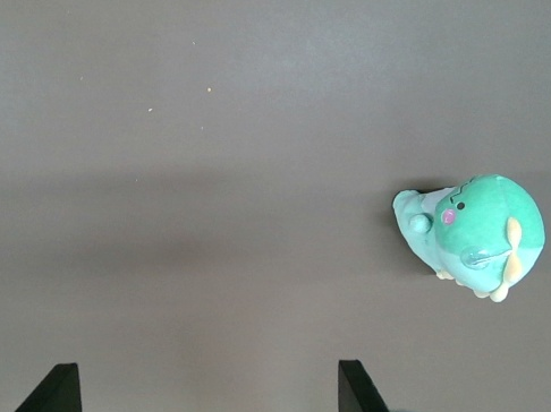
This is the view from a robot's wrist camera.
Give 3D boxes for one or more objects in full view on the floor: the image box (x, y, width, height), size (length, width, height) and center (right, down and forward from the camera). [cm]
1. green plush toy: [393, 174, 152, 128]; [12.2, 9.4, 18.2]; [21.0, 2.0, 53.2] cm

